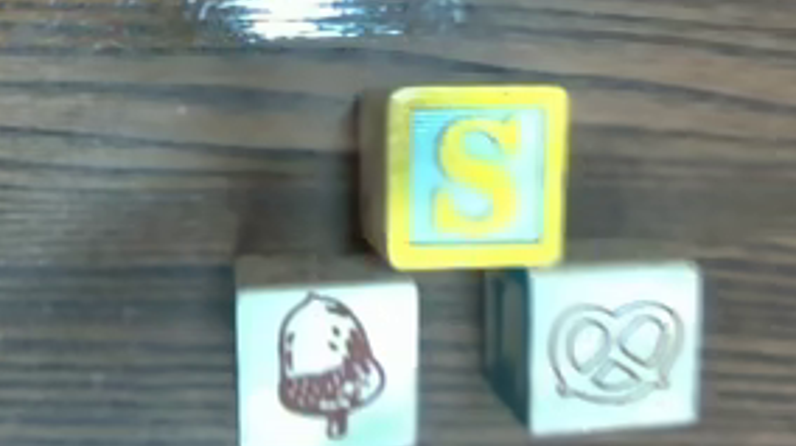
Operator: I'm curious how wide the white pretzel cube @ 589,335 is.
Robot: Around 3.8 centimetres.
